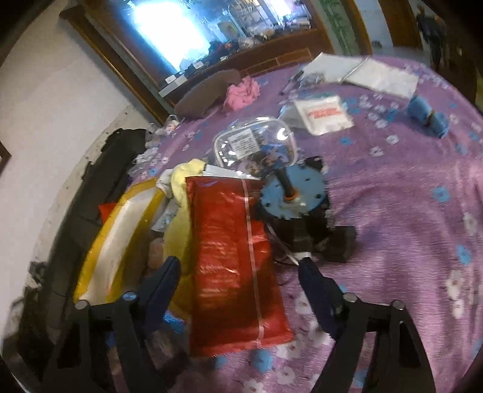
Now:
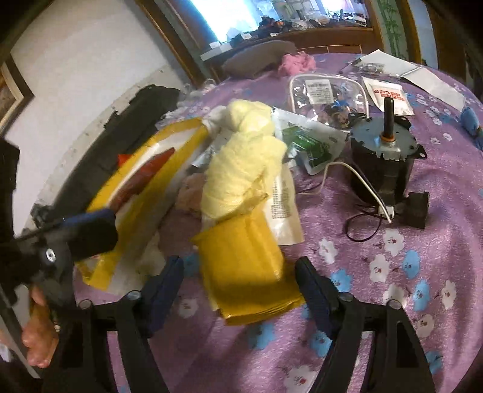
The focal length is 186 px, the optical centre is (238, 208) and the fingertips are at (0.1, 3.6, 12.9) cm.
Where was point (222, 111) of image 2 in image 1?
[169, 174]
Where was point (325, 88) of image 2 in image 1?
[248, 139]
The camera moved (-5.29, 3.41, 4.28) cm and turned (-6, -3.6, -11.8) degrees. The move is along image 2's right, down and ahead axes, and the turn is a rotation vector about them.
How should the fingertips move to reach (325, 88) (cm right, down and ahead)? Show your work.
Match in image 1: (248, 139)
Lens distortion: too large to triangulate
Estimated depth ~ 16.3 cm
Right of the camera ~ 10.0 cm
Down from the camera ~ -13.8 cm
From the fingertips = (right, down, depth) - fingertips = (10.0, -13.8, 16.3) - (0.1, 3.6, 12.9) = (9.9, -17.4, 3.4) cm
If I closed now, would that point be between the fingertips? no
